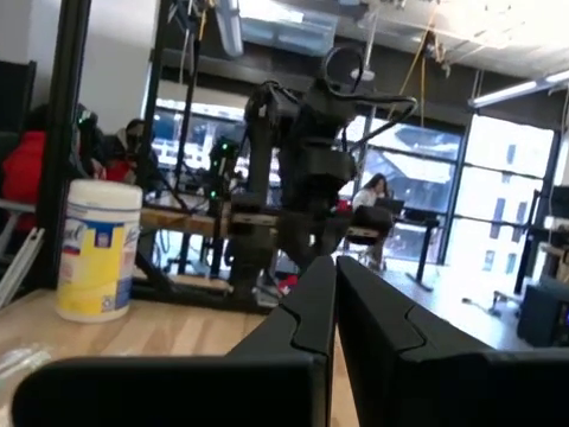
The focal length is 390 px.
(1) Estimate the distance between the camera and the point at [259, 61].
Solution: about 4.11 m
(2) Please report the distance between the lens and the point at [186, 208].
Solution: about 1.85 m
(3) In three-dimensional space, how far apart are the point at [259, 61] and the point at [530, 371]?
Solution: about 4.40 m
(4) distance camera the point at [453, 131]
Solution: about 4.59 m
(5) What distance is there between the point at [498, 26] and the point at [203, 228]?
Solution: about 3.58 m
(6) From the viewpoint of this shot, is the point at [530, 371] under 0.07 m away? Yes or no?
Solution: yes
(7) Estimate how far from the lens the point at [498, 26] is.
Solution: about 3.57 m
